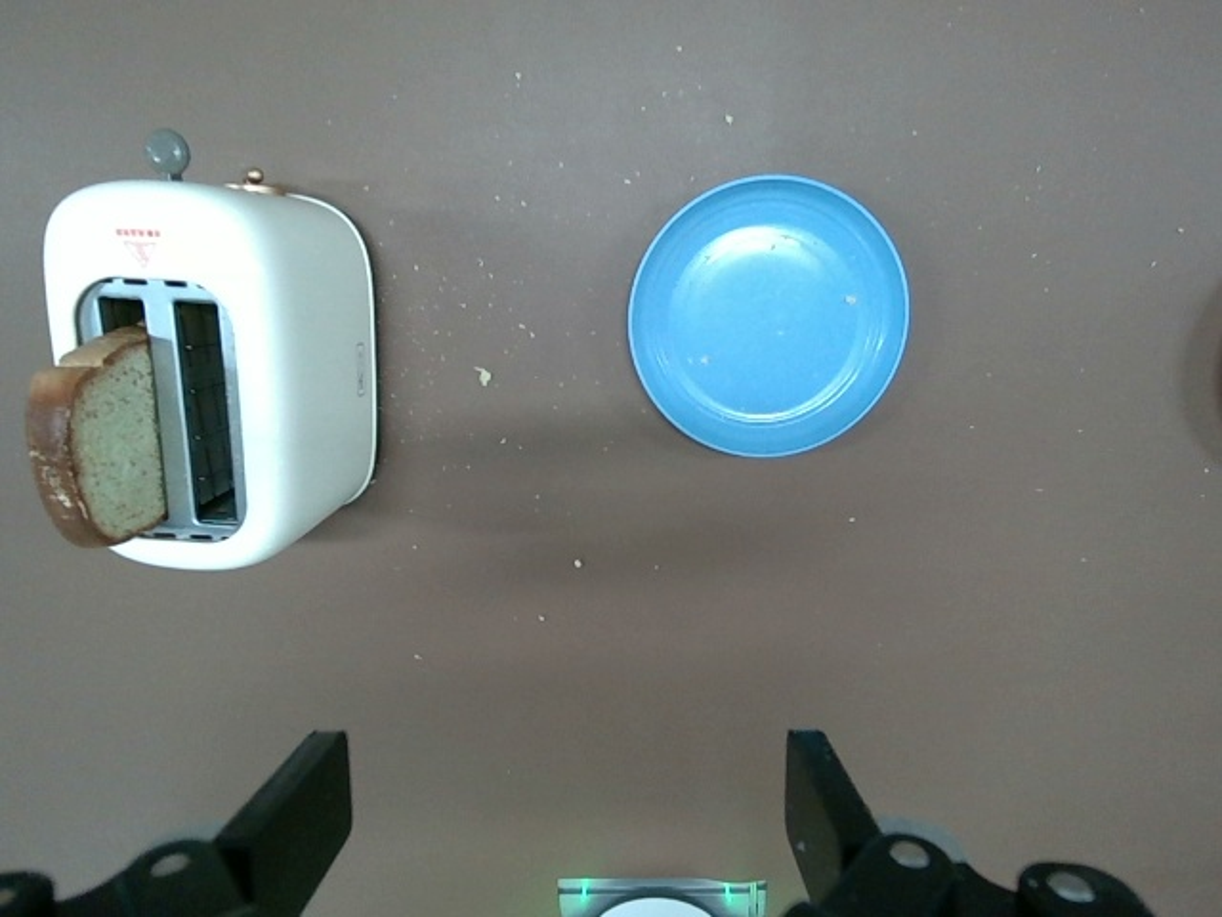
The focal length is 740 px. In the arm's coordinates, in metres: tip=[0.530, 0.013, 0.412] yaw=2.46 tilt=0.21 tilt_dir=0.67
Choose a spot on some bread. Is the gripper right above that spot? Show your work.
Bread: at (90, 411)
Spot straight below the gripper: (627, 387)
Offset right in the image ≈ -0.259 m
Offset up in the image ≈ 0.033 m (as if seen from straight overhead; perspective puts the point's pixel below the landing spot)
Image right, in the arm's axes = (cos(yaw), sin(yaw)) = (cos(2.46), sin(2.46)) = (-0.777, 0.630)
Image up, in the arm's axes = (-sin(yaw), cos(yaw)) = (-0.630, -0.777)
Move = offset right · image right + offset up · image up = -0.259 · (-0.777, 0.630) + 0.033 · (-0.630, -0.777) = (0.180, -0.189) m
Goal = tip + move = (0.530, 0.013) + (0.180, -0.189) = (0.710, -0.176) m
Length of the move = √(0.180² + (-0.189)²) = 0.261 m
Lined up (within 0.02 m)? 0.261 ≥ 0.02, so no
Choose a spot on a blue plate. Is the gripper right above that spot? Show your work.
Blue plate: at (770, 291)
Spot straight below the gripper: (627, 387)
Offset right in the image ≈ 0.104 m
Offset up in the image ≈ 0.070 m
Image right, in the arm's axes = (cos(yaw), sin(yaw)) = (cos(2.46), sin(2.46)) = (-0.777, 0.630)
Image up, in the arm's axes = (-sin(yaw), cos(yaw)) = (-0.630, -0.777)
Move = offset right · image right + offset up · image up = 0.104 · (-0.777, 0.630) + 0.070 · (-0.630, -0.777) = (-0.125, 0.011) m
Goal = tip + move = (0.530, 0.013) + (-0.125, 0.011) = (0.405, 0.024) m
Length of the move = √((-0.125)² + 0.011²) = 0.125 m
Lined up (within 0.02 m)? 0.125 ≥ 0.02, so no
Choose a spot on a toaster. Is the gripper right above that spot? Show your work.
Toaster: at (243, 276)
Spot straight below the gripper: (627, 387)
Offset right in the image ≈ -0.201 m
Offset up in the image ≈ 0.095 m
Image right, in the arm's axes = (cos(yaw), sin(yaw)) = (cos(2.46), sin(2.46)) = (-0.777, 0.630)
Image up, in the arm's axes = (-sin(yaw), cos(yaw)) = (-0.630, -0.777)
Move = offset right · image right + offset up · image up = -0.201 · (-0.777, 0.630) + 0.095 · (-0.630, -0.777) = (0.096, -0.200) m
Goal = tip + move = (0.530, 0.013) + (0.096, -0.200) = (0.626, -0.187) m
Length of the move = √(0.096² + (-0.200)²) = 0.222 m
Lined up (within 0.02 m)? 0.222 ≥ 0.02, so no
